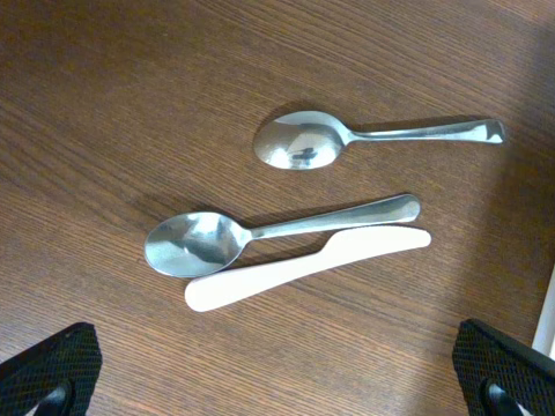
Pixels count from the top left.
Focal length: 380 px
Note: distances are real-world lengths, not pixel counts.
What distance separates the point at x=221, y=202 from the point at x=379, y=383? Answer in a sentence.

The 3D distance between the point at x=221, y=202 and the point at x=379, y=383 comes to 6.5 inches.

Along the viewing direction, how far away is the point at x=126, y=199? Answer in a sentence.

Looking through the camera, the point at x=126, y=199 is about 10.2 inches away.

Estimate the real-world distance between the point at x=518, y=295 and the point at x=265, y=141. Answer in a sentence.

The estimated distance from the point at x=265, y=141 to the point at x=518, y=295 is 8.6 inches.

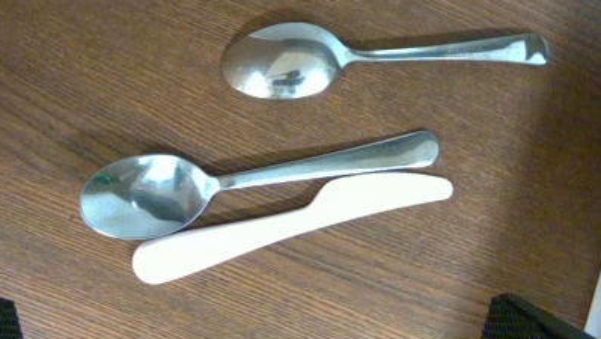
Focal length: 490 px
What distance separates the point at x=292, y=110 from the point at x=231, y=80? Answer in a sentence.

The 3D distance between the point at x=292, y=110 and the point at x=231, y=80 comes to 1.5 inches.

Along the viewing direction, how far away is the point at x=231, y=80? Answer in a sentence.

Looking through the camera, the point at x=231, y=80 is about 10.4 inches away.

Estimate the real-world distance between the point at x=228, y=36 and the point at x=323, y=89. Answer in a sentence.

The estimated distance from the point at x=323, y=89 to the point at x=228, y=36 is 2.4 inches.

